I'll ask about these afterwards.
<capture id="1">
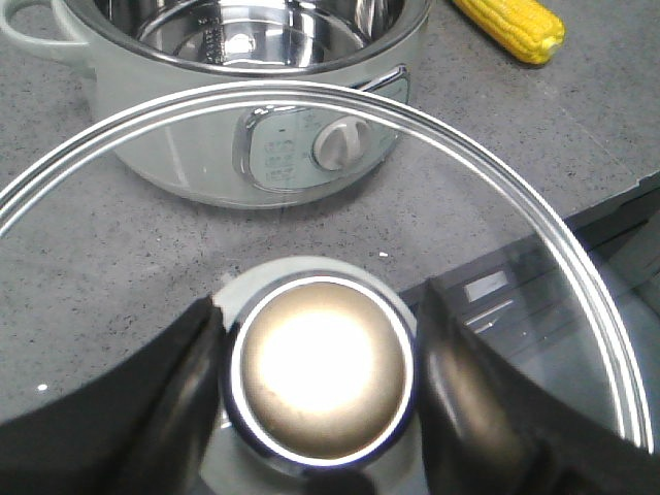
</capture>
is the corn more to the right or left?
Right.
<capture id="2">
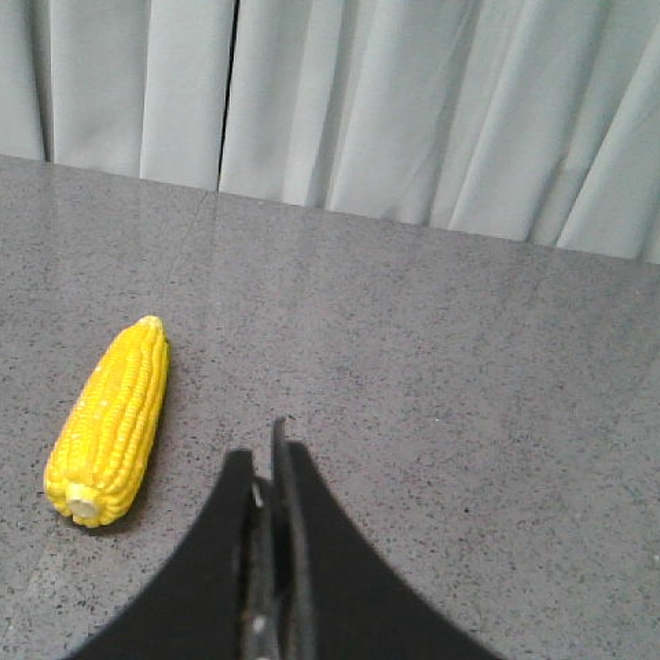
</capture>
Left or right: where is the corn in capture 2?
Left.
